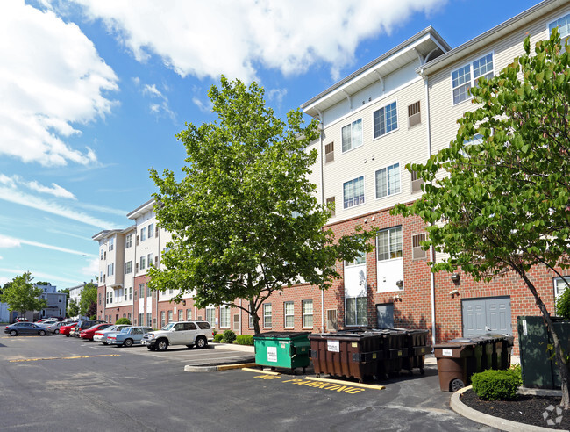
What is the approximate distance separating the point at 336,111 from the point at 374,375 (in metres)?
18.1

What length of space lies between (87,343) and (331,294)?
2170 centimetres

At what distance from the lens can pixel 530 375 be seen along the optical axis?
35.0 ft

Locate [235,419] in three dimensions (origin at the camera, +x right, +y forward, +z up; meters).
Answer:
(-1.02, 9.98, -4.18)

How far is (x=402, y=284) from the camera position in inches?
915

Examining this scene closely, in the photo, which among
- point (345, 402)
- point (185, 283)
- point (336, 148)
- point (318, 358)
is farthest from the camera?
point (336, 148)

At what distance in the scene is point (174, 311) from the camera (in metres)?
49.1

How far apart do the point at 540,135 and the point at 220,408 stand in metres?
8.75

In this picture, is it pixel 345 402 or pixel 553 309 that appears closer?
pixel 345 402

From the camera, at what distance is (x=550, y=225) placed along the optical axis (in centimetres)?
904

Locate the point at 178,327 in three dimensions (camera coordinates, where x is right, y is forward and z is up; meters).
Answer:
(-6.82, 31.03, -7.16)

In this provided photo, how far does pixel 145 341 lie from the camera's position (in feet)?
102

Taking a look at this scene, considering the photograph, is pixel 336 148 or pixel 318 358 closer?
pixel 318 358

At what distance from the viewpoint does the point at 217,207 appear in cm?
1842

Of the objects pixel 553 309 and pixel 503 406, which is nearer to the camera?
pixel 503 406

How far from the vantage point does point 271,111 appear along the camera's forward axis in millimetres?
21984

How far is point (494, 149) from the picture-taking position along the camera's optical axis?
864 centimetres

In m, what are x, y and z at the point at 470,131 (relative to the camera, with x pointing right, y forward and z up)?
(3.50, 9.14, 1.60)

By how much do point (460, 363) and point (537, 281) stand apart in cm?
763

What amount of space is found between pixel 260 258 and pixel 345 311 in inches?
366

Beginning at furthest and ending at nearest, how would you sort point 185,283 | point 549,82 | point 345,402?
point 185,283, point 345,402, point 549,82

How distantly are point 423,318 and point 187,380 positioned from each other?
37.3 ft

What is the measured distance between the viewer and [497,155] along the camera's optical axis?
29.7 feet
